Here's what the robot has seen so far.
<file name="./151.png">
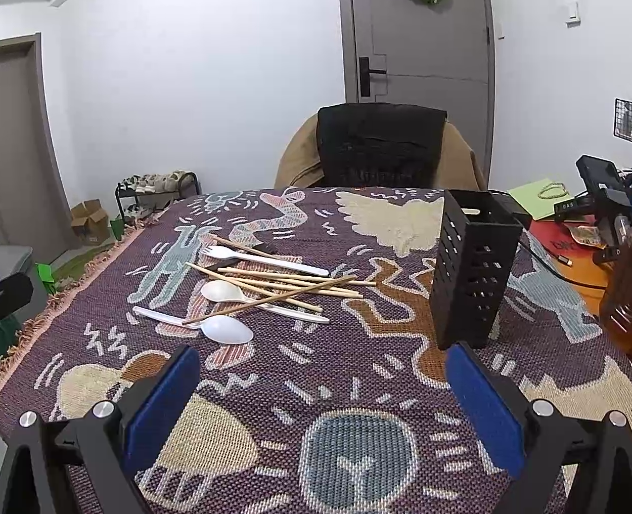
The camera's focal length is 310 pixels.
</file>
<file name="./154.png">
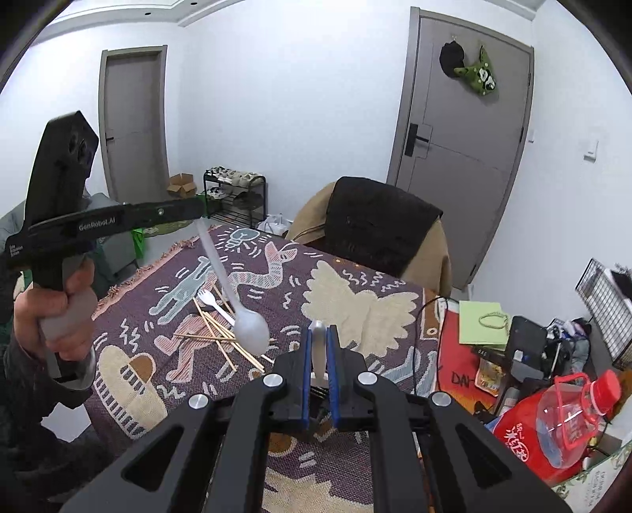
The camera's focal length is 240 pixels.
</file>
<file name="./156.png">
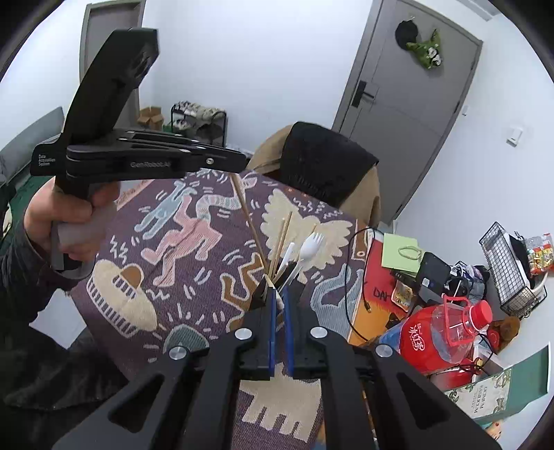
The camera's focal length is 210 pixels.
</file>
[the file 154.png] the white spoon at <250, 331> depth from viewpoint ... 23.2 cm
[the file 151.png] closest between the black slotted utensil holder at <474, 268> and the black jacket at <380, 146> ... the black slotted utensil holder
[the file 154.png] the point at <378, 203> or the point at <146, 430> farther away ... the point at <378, 203>
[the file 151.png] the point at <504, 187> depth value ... 145.3 cm
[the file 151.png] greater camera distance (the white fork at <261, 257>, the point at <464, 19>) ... the point at <464, 19>
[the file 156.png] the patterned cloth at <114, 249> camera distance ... 40.2 cm
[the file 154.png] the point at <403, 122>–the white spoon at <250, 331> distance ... 161.5 cm
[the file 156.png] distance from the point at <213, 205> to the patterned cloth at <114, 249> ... 29.3 cm
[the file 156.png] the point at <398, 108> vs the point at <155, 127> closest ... the point at <398, 108>
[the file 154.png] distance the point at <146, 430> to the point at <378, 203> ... 73.3 cm
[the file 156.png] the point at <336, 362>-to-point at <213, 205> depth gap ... 49.5 cm
